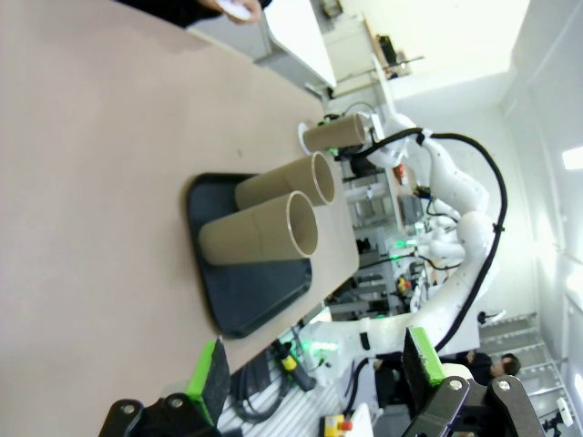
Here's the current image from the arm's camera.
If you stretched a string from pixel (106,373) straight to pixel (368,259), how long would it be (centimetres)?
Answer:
about 234.8cm
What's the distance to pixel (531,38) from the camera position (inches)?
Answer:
about 92.8in
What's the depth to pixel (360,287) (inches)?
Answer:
about 107.3in
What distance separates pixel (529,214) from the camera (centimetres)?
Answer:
about 395.9cm
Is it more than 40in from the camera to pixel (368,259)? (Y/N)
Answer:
Y
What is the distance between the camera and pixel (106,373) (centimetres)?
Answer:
about 29.3cm
